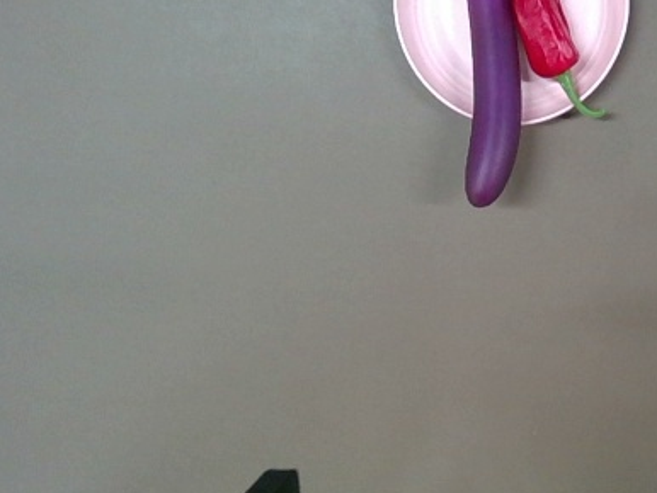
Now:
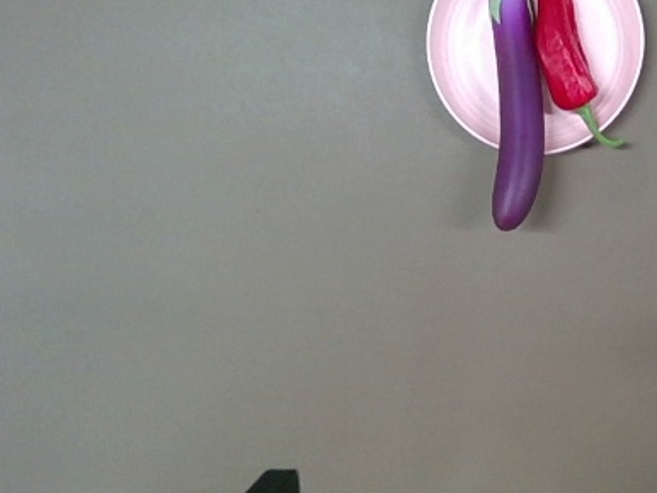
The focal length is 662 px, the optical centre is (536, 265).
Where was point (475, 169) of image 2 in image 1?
[447, 139]
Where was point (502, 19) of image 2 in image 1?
out of view
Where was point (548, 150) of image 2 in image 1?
[526, 120]
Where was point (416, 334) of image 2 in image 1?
[385, 314]
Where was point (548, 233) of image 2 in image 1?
[525, 208]
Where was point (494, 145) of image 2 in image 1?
[467, 114]
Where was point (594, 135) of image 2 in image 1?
[575, 105]
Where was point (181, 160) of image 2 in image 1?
[126, 128]
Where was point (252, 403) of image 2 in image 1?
[212, 387]
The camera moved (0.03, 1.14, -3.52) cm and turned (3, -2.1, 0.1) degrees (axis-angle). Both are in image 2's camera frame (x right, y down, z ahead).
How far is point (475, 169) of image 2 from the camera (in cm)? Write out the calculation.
In image 1: (447, 139)
Lens distortion: small
With the camera's turn undone = (447, 139) rotated by (-3, 2.1, -0.1) degrees = (472, 175)
Shift in y = 175 − 169 = 6 px, too small to triangulate
Estimated depth ≈ 65.2 cm
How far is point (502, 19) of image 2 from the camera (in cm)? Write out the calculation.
In image 1: out of view, so can't triangulate
Estimated depth ≈ 58.1 cm
